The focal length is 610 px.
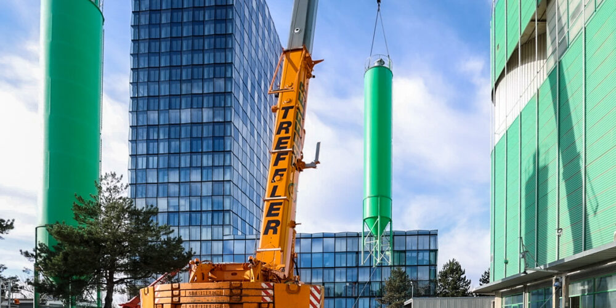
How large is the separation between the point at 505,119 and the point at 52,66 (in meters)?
29.9

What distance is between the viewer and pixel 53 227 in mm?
35875

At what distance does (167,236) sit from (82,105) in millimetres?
11280

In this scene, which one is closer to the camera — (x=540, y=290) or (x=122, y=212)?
(x=540, y=290)

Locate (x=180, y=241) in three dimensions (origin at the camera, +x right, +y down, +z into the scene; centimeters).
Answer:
(-818, 561, 3931)

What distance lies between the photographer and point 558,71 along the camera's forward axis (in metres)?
26.5

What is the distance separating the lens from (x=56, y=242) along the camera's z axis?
130 ft

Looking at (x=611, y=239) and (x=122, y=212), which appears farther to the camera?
(x=122, y=212)

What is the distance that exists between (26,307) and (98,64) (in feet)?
60.0

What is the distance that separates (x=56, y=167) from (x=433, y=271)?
47.2m

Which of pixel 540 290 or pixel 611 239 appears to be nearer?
pixel 611 239

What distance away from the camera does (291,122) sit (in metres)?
20.0

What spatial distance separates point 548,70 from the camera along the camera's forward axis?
28375 millimetres

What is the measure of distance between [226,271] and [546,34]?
20820 millimetres

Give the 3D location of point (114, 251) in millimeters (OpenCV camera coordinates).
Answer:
(-11116, 5584, 35188)

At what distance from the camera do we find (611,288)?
66.2 ft

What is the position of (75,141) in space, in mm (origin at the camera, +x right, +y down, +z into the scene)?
(-15738, -855, 41375)

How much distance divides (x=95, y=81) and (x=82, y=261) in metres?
14.9

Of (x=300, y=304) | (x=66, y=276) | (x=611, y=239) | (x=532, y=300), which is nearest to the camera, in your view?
(x=300, y=304)

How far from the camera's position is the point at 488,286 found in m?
34.1

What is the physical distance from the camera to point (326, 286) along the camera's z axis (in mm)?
75188

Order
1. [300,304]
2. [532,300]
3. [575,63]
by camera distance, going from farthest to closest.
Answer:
[532,300] > [575,63] > [300,304]

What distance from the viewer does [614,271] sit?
20.0 meters
